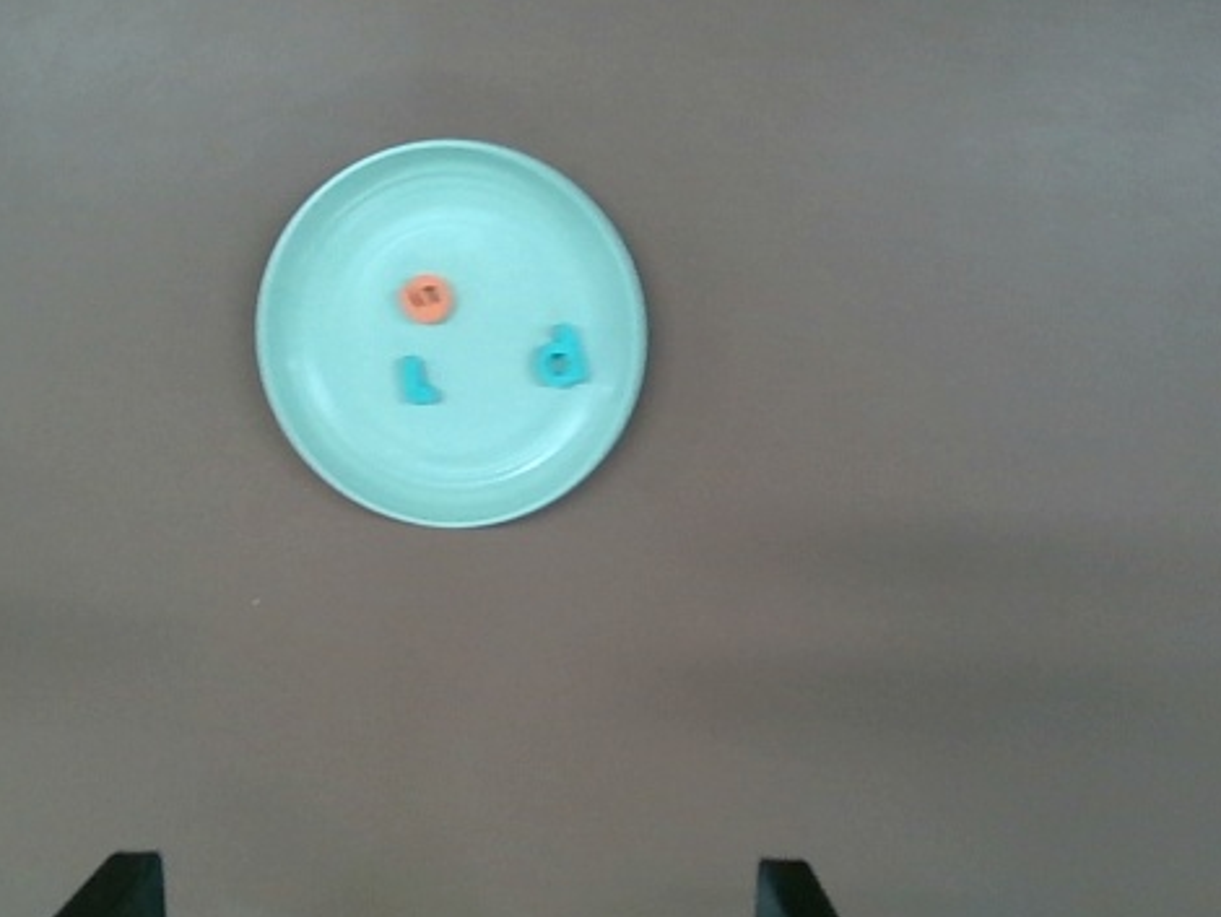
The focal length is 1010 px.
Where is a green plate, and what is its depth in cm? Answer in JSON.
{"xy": [533, 263], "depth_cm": 52.9}
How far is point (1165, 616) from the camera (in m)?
0.58
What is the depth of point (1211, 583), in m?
0.57
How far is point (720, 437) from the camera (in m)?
0.56
